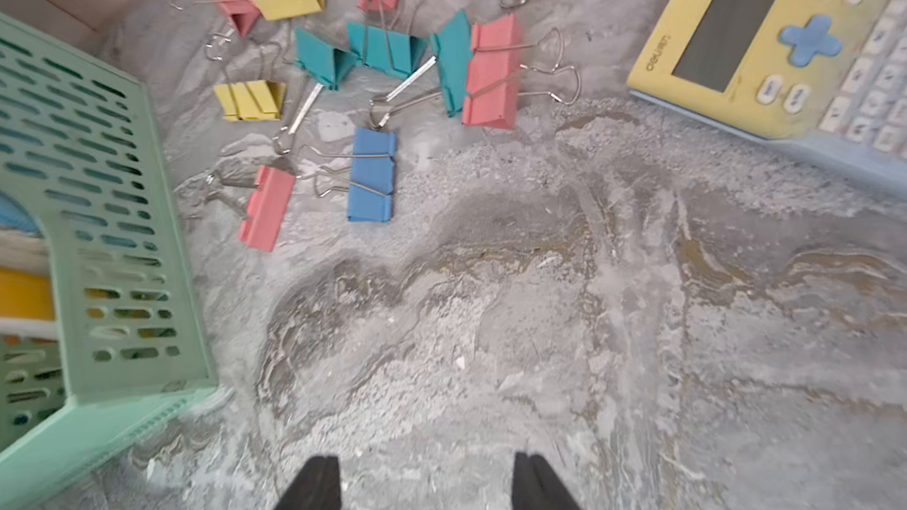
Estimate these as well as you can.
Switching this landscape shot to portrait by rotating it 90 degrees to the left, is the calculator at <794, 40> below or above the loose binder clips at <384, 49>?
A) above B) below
A
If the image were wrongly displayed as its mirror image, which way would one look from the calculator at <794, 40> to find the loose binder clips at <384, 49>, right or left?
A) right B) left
A
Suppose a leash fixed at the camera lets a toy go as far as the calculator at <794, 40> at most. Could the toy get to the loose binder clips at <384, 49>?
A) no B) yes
A
